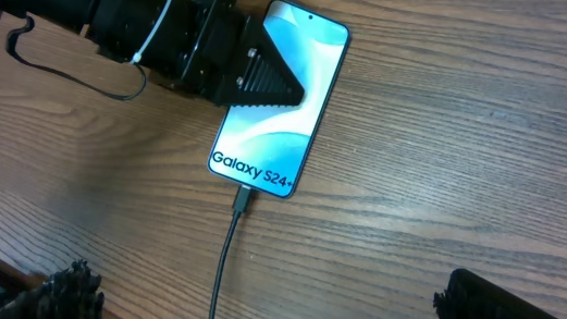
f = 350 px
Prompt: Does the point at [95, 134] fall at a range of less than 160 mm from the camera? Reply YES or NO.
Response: NO

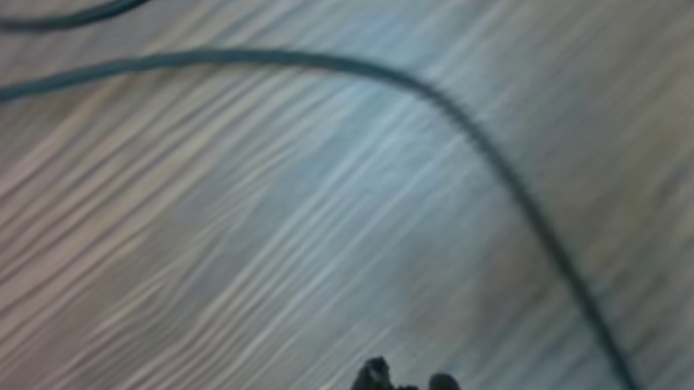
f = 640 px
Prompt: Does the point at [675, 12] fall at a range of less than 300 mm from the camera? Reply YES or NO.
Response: YES

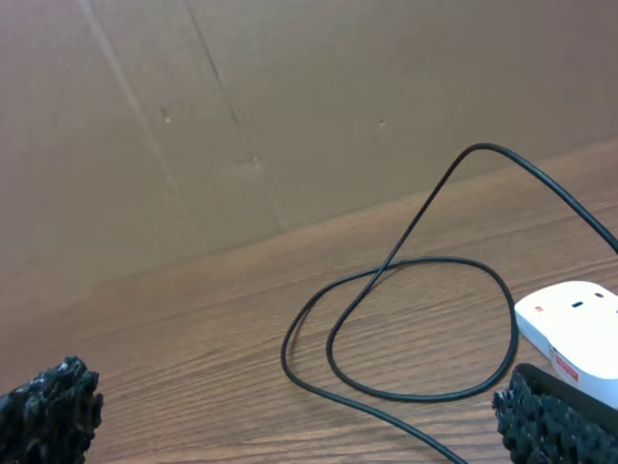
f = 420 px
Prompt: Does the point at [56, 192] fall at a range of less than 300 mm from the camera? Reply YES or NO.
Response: NO

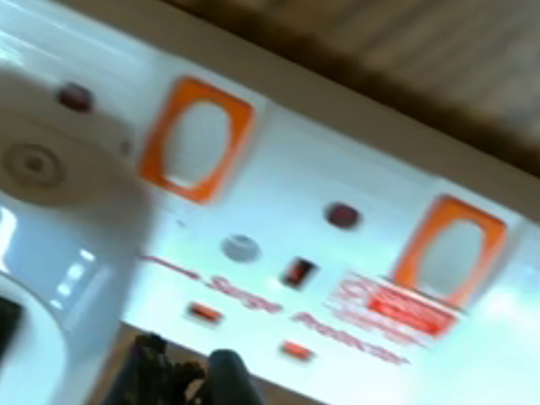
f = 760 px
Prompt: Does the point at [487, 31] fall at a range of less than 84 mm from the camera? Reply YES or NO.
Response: NO

